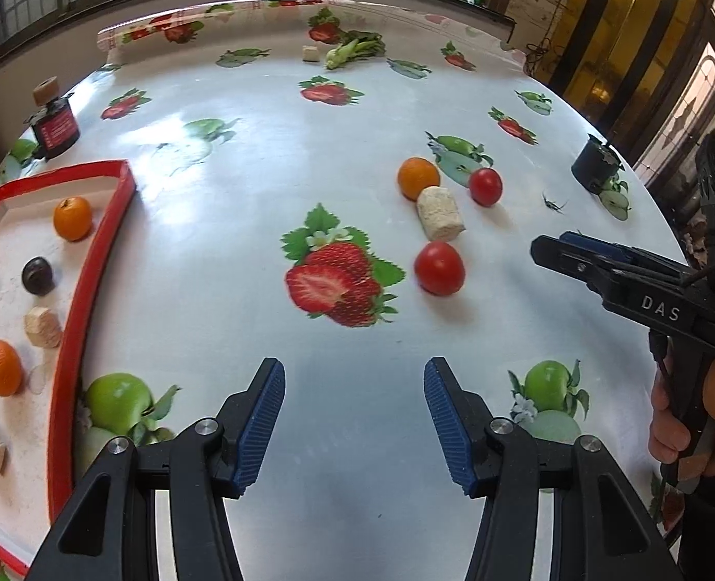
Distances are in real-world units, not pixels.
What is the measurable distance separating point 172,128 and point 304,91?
0.158 meters

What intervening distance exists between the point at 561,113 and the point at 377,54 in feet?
1.177

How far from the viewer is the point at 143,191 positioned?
0.680 feet

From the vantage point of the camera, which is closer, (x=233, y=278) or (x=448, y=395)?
(x=448, y=395)

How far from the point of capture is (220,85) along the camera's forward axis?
1.019ft

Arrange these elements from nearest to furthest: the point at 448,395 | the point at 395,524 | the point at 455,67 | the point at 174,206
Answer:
the point at 448,395 → the point at 395,524 → the point at 174,206 → the point at 455,67

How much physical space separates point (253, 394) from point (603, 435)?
242 millimetres

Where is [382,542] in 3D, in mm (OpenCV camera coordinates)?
(13, 127, 123)

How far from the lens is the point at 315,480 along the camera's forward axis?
0.446 feet

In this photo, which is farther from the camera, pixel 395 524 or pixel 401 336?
pixel 401 336

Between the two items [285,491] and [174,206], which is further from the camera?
[174,206]

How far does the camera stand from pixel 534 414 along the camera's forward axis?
0.171 metres

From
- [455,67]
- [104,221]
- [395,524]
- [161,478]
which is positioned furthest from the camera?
[455,67]

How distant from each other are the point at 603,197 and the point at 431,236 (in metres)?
0.334

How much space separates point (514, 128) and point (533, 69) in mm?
1223

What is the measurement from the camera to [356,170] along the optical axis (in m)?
0.253

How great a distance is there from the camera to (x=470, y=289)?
0.690 ft

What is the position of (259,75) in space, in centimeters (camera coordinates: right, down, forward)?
(-12.8, -28.3, 33.5)

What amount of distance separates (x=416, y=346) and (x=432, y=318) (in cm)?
2.3

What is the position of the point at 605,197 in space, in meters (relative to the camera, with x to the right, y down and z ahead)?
(0.357, -0.131, 0.339)

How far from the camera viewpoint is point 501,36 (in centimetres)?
96.2

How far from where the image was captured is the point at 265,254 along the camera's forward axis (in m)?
0.196

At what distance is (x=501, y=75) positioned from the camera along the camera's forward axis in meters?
0.516
